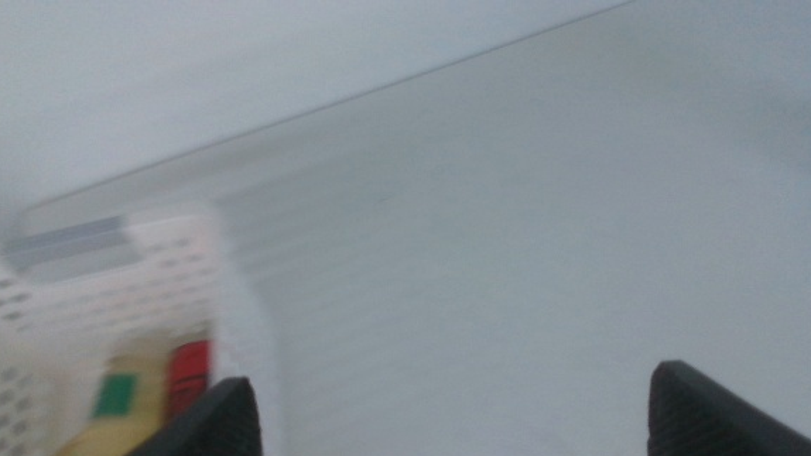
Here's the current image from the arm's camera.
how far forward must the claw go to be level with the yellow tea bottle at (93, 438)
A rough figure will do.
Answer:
225 mm
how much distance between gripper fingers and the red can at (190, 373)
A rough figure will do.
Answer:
369 mm
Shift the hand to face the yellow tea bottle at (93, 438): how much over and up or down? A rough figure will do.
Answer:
213 mm left / 173 mm down
